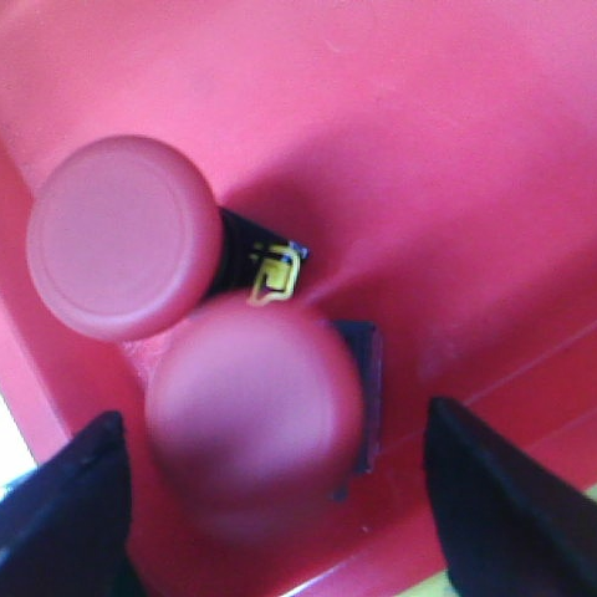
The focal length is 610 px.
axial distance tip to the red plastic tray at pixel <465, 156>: 7.6 cm
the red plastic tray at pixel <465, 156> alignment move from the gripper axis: 5.1 cm right, then 4.4 cm up
